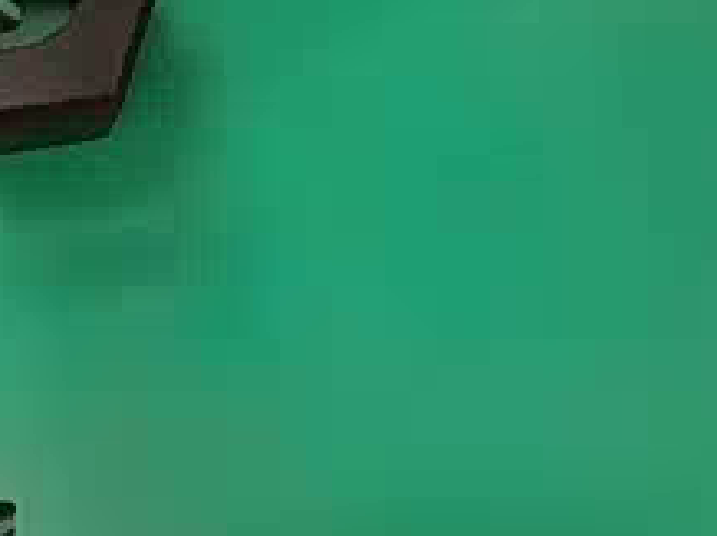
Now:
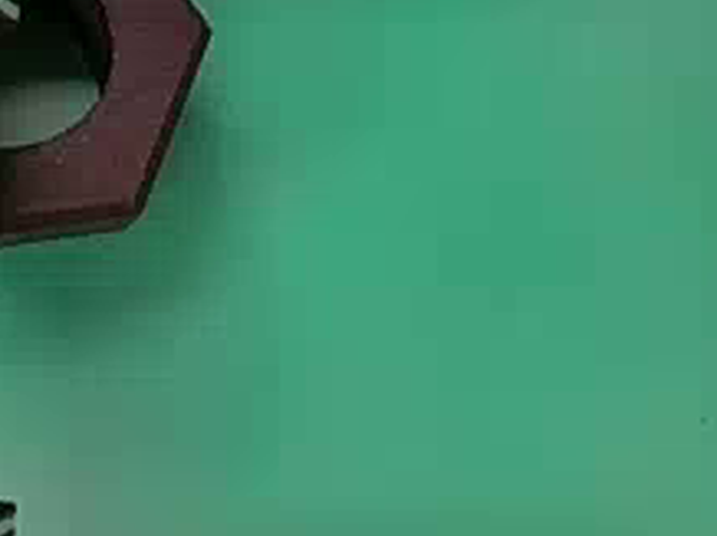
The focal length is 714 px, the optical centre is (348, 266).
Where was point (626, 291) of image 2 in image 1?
[566, 194]
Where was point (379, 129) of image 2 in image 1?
[333, 55]
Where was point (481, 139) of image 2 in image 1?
[427, 61]
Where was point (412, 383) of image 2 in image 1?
[376, 283]
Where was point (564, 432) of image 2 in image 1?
[516, 323]
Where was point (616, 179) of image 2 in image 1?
[553, 93]
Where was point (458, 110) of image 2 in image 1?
[404, 35]
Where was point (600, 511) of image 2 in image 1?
[552, 392]
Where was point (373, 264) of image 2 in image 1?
[334, 177]
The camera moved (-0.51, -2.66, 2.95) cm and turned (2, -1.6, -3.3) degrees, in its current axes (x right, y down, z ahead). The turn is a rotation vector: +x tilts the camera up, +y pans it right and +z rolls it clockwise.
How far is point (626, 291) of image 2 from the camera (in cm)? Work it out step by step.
Match in image 1: (566, 194)
Lens distortion: small
Corrected for the turn = (566, 194) rotated by (-2, 1.6, 3.3) degrees = (590, 232)
Parallax in y = 232 - 291 = -59 px
Pixels from centre = 232 - 266 = -34 px
Depth = (focal length × move down - pixels from centre × move ahead) / parallax = (714 × (-2.66) - (-34) × 2.95) / (-59) = (-1899.24 - (-100.3)) / (-59) = -1798.94 / (-59) = 30.5 cm
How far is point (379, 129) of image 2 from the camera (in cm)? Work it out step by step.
Match in image 1: (333, 55)
Lens distortion: small
Corrected for the turn = (333, 55) rotated by (-2, 1.6, 3.3) degrees = (364, 82)
Parallax in y = 82 - 129 = -47 px
Pixels from centre = 82 - 266 = -184 px
Depth = (focal length × move down - pixels from centre × move ahead) / parallax = (714 × (-2.66) - (-184) × 2.95) / (-47) = (-1899.24 - (-542.8)) / (-47) = -1356.44 / (-47) = 28.9 cm
